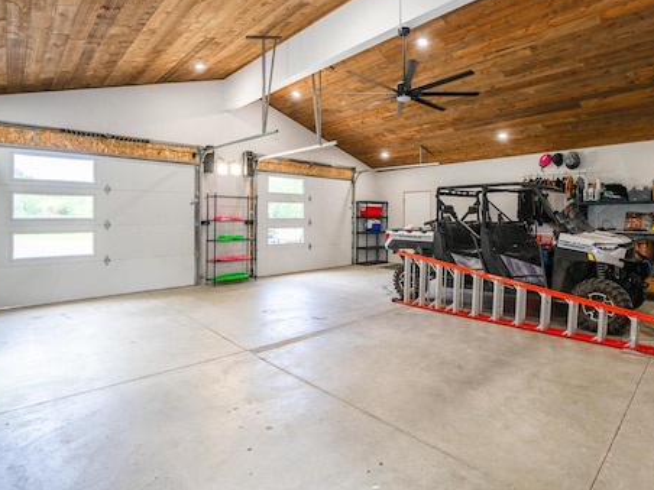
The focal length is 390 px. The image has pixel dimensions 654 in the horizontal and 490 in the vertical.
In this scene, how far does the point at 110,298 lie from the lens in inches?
276

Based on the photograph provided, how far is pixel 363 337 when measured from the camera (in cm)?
437

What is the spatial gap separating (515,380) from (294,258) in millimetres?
7079

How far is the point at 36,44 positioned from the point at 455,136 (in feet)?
22.4

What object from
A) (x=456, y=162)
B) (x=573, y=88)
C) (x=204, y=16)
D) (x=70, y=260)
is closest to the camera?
(x=204, y=16)

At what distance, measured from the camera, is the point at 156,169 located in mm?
7571

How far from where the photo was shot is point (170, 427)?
2701 millimetres

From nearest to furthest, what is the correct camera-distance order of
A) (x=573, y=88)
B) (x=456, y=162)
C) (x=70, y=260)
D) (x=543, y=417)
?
1. (x=543, y=417)
2. (x=573, y=88)
3. (x=70, y=260)
4. (x=456, y=162)

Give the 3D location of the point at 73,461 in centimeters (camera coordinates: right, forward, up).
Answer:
(-135, 240, -116)

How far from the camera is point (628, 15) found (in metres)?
3.84

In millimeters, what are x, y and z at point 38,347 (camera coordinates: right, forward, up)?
(-2918, 4493, -1021)

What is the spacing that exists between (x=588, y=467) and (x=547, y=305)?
2632 mm

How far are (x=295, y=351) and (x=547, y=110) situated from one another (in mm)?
5632

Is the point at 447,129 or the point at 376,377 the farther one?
the point at 447,129

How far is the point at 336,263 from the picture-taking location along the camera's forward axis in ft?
34.8

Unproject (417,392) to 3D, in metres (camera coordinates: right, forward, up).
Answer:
(0.71, 2.96, -1.11)

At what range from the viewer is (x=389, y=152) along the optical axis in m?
9.69

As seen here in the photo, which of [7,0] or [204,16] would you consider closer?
[7,0]

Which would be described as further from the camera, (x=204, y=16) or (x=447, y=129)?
(x=447, y=129)

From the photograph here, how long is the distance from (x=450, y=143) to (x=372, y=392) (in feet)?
22.1

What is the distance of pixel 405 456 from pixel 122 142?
23.0ft

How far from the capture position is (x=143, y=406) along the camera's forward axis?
3.00m

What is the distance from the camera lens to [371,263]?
10999mm
